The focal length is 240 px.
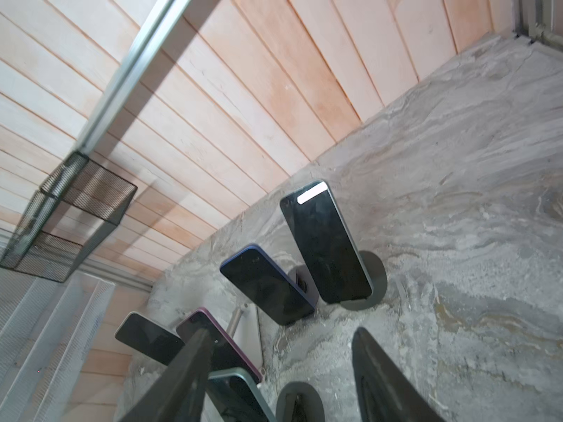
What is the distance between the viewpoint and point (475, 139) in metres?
0.333

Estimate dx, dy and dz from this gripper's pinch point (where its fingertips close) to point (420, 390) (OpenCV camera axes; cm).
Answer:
(14.9, 12.9, 15.9)

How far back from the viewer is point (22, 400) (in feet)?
1.865

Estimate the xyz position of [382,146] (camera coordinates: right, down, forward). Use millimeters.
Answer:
(188, -115, 443)

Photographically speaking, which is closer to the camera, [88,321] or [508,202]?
[508,202]

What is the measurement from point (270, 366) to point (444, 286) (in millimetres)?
282

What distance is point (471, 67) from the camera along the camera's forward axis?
15.39 inches

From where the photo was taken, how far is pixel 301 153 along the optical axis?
55.7 cm

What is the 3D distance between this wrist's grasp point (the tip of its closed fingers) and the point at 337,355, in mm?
279

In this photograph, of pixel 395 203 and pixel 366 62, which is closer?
pixel 395 203

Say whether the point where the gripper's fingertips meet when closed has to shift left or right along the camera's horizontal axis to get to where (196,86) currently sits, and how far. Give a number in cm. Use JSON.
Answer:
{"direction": "left", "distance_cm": 16.3}

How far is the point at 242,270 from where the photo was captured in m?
0.327

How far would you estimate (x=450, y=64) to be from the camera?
424 millimetres

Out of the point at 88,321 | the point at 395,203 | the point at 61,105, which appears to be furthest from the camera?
the point at 88,321

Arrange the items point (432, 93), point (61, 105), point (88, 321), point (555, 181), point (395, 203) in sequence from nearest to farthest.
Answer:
point (555, 181) → point (395, 203) → point (432, 93) → point (61, 105) → point (88, 321)

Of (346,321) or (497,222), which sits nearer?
(497,222)

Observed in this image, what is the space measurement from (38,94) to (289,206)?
53.3 centimetres

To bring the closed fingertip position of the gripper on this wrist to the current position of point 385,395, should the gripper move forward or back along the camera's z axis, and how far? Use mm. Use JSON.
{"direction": "back", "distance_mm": 29}

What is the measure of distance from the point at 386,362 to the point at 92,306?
0.859m

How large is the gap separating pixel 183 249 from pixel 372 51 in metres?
0.731

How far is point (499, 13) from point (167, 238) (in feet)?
2.941

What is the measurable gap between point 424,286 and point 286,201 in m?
0.197

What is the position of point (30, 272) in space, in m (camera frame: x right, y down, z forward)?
(-0.620, 0.142, 0.581)

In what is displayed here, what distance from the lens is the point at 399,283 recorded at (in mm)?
315

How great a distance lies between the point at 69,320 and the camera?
0.701 meters

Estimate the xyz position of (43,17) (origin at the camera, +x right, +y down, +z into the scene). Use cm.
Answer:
(-37.6, -28.8, 36.5)

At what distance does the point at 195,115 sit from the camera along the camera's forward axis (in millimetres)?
487
